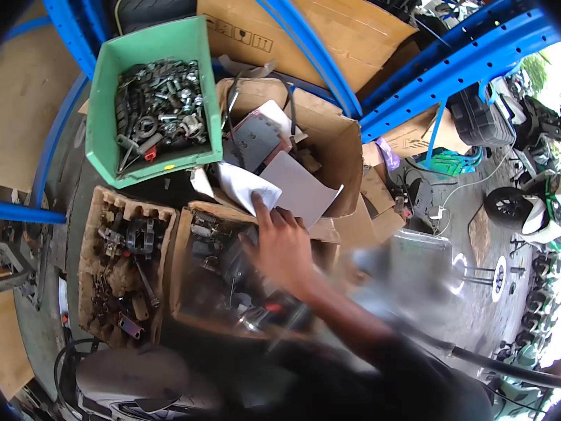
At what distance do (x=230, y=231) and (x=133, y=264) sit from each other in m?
0.271

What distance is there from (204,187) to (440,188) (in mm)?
1000

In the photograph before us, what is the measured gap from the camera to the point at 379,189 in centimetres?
55.4

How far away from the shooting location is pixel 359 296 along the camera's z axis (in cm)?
67.4

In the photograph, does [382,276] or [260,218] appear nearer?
[260,218]

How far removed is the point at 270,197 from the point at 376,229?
0.356 metres

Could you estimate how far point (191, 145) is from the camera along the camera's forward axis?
1.122 ft

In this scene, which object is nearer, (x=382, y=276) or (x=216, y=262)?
(x=216, y=262)

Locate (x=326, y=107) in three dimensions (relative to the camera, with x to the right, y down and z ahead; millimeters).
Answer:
(98, -222, 417)

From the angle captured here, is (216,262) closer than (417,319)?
Yes

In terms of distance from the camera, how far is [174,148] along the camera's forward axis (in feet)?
1.082

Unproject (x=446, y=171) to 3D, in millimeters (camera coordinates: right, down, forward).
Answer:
(715, -177, 717)

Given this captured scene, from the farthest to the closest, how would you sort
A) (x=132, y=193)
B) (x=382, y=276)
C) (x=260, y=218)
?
(x=382, y=276) → (x=132, y=193) → (x=260, y=218)

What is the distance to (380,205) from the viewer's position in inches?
21.93

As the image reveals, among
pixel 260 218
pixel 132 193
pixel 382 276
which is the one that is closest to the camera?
pixel 260 218

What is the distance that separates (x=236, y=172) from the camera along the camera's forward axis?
360mm

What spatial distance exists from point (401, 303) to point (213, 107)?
893 mm

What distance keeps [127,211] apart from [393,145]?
2.491 ft

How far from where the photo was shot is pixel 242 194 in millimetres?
362

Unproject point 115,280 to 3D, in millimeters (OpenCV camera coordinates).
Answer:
(-383, 156, 369)

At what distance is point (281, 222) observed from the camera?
1.145ft

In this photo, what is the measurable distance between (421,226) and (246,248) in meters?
0.720

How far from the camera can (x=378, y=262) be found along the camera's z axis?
0.678 meters
